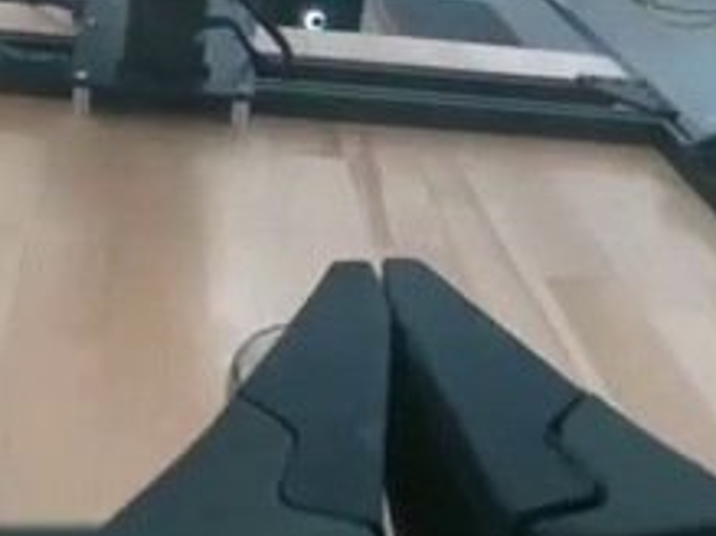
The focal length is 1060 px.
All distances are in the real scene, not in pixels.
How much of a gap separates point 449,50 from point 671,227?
0.921 feet

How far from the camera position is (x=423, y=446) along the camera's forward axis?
0.086 m

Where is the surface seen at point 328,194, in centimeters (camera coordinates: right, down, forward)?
(-1.9, -4.6, 64.7)

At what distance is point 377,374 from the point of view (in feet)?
0.263

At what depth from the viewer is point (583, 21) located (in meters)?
3.910

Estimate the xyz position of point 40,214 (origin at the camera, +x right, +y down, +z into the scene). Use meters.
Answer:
(-0.175, -0.030, 0.573)

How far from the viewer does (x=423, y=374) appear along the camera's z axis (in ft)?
0.275

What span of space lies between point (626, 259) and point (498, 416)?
1.921 ft

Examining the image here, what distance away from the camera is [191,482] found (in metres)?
0.065

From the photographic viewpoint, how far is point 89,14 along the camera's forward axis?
0.757 m

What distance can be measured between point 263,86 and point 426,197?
0.512 feet

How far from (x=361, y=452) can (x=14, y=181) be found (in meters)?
0.570

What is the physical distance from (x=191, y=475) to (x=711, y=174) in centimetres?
71.6

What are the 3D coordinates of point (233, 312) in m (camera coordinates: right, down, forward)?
(-0.062, 0.021, 0.527)

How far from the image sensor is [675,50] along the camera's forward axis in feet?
12.788

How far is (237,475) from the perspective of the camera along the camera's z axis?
2.57 inches

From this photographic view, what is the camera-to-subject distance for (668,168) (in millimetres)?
764
